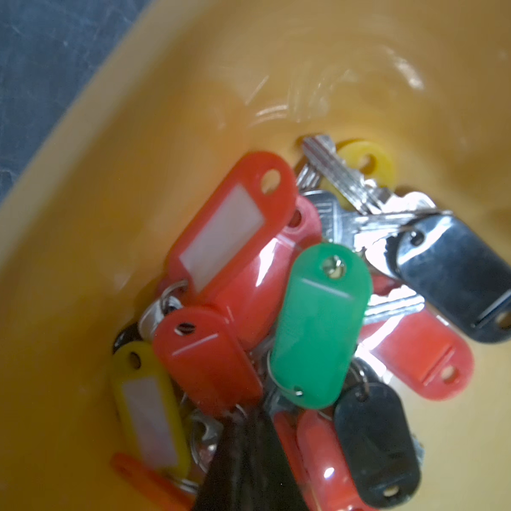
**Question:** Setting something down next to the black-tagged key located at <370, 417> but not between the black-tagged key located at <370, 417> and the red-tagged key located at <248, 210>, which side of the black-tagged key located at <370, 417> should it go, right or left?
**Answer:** right

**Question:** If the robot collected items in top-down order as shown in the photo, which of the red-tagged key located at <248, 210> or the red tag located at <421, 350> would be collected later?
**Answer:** the red tag

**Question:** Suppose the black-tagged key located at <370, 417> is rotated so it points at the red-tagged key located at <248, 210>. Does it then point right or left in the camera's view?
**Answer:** left

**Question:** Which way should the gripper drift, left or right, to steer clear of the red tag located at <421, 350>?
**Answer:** left

